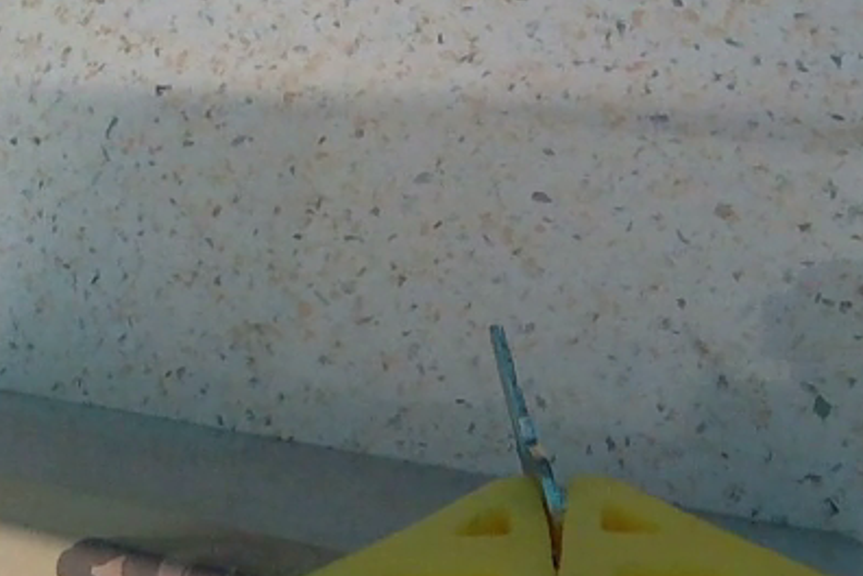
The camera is 18 centimetres above the counter.
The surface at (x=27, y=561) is 9 centimetres above the counter.
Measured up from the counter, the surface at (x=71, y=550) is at 9 centimetres.
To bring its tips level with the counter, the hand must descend 8 centimetres.
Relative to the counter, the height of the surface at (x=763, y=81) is 0 centimetres.
